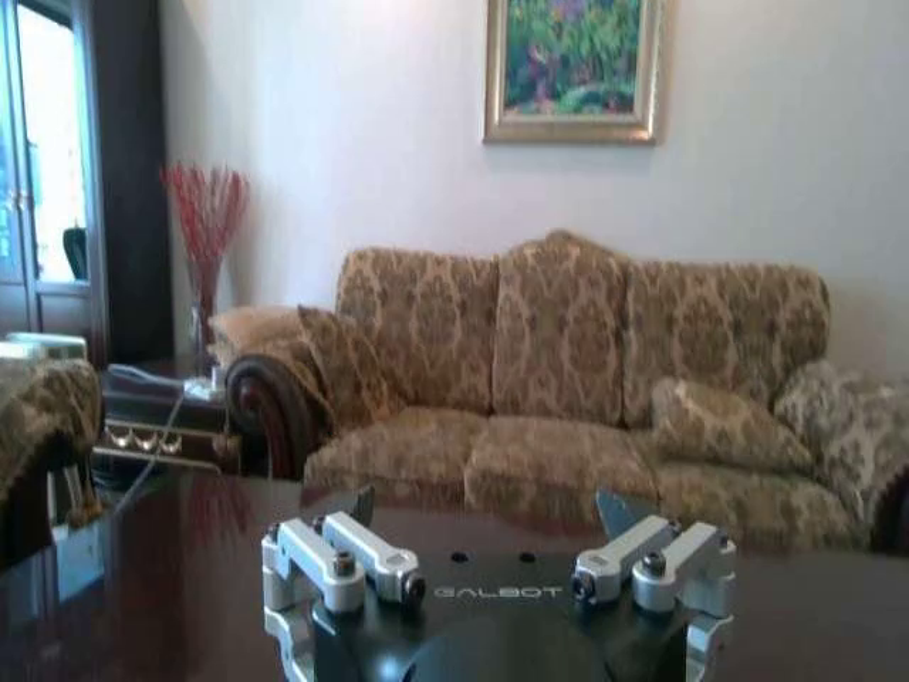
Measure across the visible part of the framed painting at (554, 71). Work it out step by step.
Actual span ≈ 79.9 cm
Edge pixels: (487, 71), (659, 71)
Span in the image = 659 − 487 = 172 px
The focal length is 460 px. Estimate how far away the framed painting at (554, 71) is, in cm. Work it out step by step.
Depth = focal length × actual span ÷ span in the image = 460 × 79.9 ÷ 172 = 213.7 cm
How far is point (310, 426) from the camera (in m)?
1.60
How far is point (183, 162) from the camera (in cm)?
263.8
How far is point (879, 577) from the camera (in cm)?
86.2
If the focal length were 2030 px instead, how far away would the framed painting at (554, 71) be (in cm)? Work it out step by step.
Depth = focal length × actual span ÷ span in the image = 2030 × 79.9 ÷ 172 = 943.0 cm
